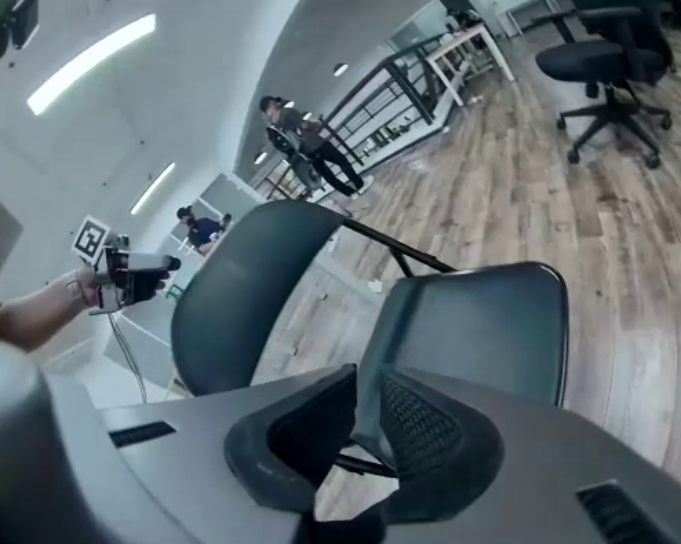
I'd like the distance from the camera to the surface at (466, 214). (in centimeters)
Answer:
Roughly 97.6 cm
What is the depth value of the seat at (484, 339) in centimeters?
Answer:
Roughly 28.1 cm
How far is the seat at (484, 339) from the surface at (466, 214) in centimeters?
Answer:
Roughly 93.0 cm
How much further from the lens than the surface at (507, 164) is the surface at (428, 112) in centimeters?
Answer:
Roughly 96.7 cm
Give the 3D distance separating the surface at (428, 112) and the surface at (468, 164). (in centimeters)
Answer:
Roughly 127.0 cm
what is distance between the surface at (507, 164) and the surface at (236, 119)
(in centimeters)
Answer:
Roughly 417.5 cm
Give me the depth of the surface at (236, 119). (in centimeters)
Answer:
Roughly 305.7 cm
